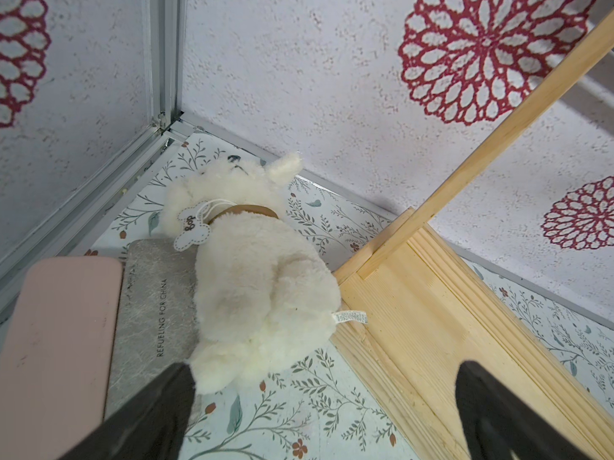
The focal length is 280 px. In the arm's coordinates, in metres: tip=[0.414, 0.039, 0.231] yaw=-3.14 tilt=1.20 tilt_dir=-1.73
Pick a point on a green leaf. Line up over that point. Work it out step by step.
Green leaf: pixel (234, 422)
Going straight down, the gripper lands at: (232, 436)
Gap right in the image ≈ -0.001 m
Gap up in the image ≈ 0.010 m
Image right, in the arm's axes = (cos(yaw), sin(yaw)) = (cos(-3.14), sin(-3.14)) = (-1.000, -0.002)
Image up, in the arm's axes = (-sin(yaw), cos(yaw)) = (0.002, -1.000)
Move = gap right × image right + gap up × image up = -0.001 × (-1.000, -0.002) + 0.010 × (0.002, -1.000) = (0.001, -0.010) m
Target = tip + move = (0.414, 0.039) + (0.001, -0.010) = (0.415, 0.029) m
Length of the move = √(0.001² + (-0.010)²) = 0.010 m
Lined up before moving (within 0.02 m)? 0.010 < 0.02, so yes
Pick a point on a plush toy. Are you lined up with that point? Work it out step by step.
Plush toy: pixel (268, 293)
Going straight down, the gripper lands at: (232, 436)
Gap right in the image ≈ -0.007 m, ignoring height (the point only appears right of the landing spot because of the viewpoint)
Gap up in the image ≈ 0.076 m
Image right, in the arm's axes = (cos(yaw), sin(yaw)) = (cos(-3.14), sin(-3.14)) = (-1.000, -0.002)
Image up, in the arm's axes = (-sin(yaw), cos(yaw)) = (0.002, -1.000)
Move = gap right × image right + gap up × image up = -0.007 × (-1.000, -0.002) + 0.076 × (0.002, -1.000) = (0.007, -0.076) m
Target = tip + move = (0.414, 0.039) + (0.007, -0.076) = (0.421, -0.037) m
Length of the move = √(0.007² + (-0.076)²) = 0.076 m
Lined up (within 0.02 m)? 0.076 ≥ 0.02, so no
